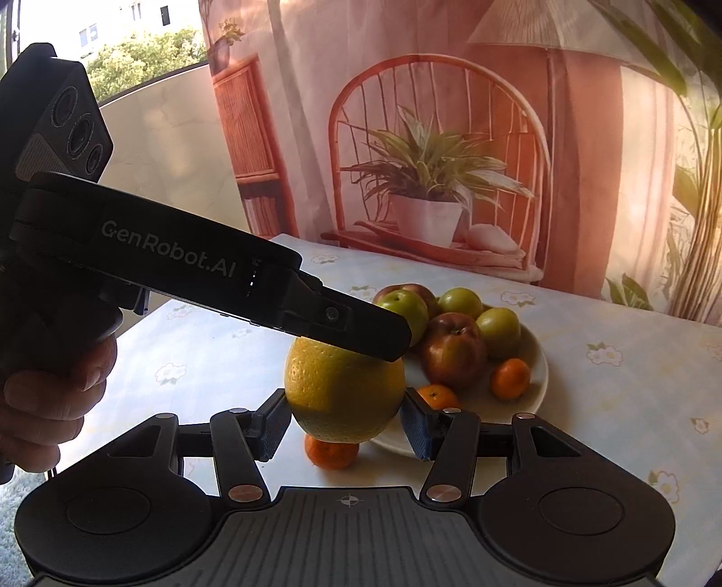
Input: Left or right: which way does the orange located at (510, 378) travel to reach the yellow fruit located at (344, 396) in this shot?
Output: left
Input: The yellow fruit located at (344, 396) is staying where it is; to get the orange located at (510, 378) there, must it go farther from the camera or closer to it?
Output: closer
Input: Does the yellow fruit located at (344, 396) have a width above 4 inches?
Output: no
